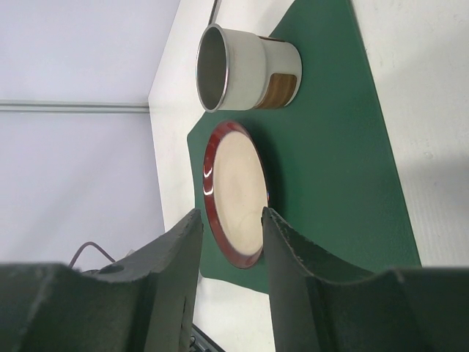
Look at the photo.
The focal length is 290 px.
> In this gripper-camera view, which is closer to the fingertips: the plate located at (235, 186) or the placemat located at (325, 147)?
placemat
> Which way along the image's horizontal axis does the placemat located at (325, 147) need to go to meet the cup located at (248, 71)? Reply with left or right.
left
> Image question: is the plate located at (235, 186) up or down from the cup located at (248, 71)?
down
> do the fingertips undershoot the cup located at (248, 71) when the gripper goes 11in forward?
Nope
